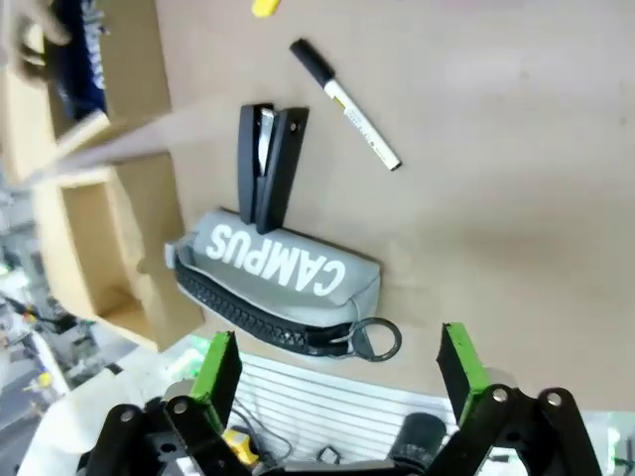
The black stapler @ 270,134 has a width of 2.0 inches.
In real life, the black stapler @ 270,134 is about 4.4 inches long.
The black stapler @ 270,134 is at a depth of 11.7 inches.
